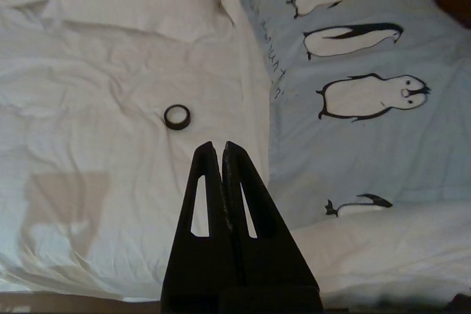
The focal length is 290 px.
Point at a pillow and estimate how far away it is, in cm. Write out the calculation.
Position in the image: (180, 19)
Edges: (68, 21), (215, 21)
Size in the image = 215 - 68 = 147 px
Actual size ≈ 37.0 cm
Distance = focal length × actual size / size in the image = 290 × 37.0 / 147 = 73.0 cm
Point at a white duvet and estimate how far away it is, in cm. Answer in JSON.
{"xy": [51, 158], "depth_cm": 54.8}
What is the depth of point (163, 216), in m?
0.50
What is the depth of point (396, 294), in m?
0.49
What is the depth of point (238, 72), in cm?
68.5
